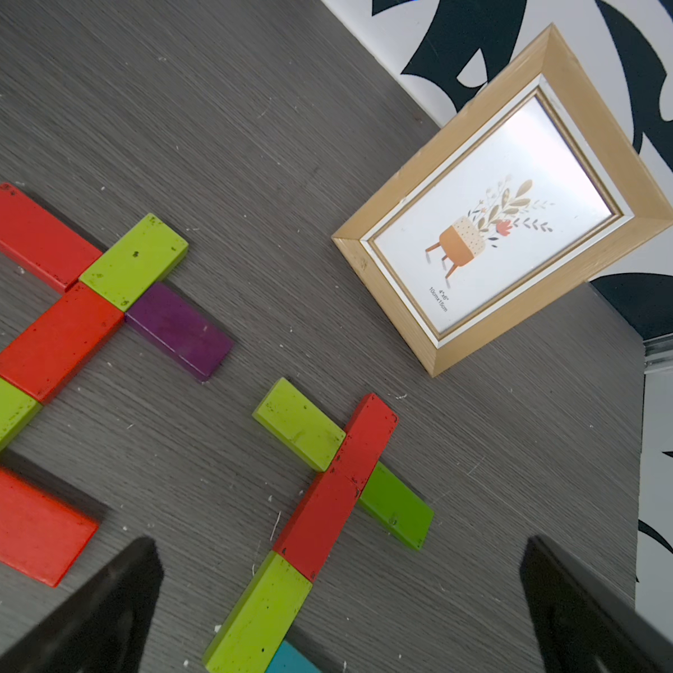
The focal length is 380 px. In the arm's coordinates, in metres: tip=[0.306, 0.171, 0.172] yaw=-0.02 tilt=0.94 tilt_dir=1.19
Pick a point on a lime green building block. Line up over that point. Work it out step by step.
Lime green building block: at (242, 648)
Going straight down, the gripper lands at: (235, 525)
Offset right in the image ≈ 0.008 m
Offset up in the image ≈ -0.055 m
Image right, in the arm's axes = (cos(yaw), sin(yaw)) = (cos(-0.02), sin(-0.02)) = (1.000, -0.020)
Image up, in the arm's axes = (-sin(yaw), cos(yaw)) = (0.020, 1.000)
Move = offset right × image right + offset up × image up = 0.008 × (1.000, -0.020) + (-0.055) × (0.020, 1.000) = (0.007, -0.055) m
Target = tip + move = (0.306, 0.171) + (0.007, -0.055) = (0.313, 0.116) m
Length of the move = √(0.007² + (-0.055)²) = 0.055 m
Lined up before the move (within 0.02 m)? 0.055 ≥ 0.02, so no
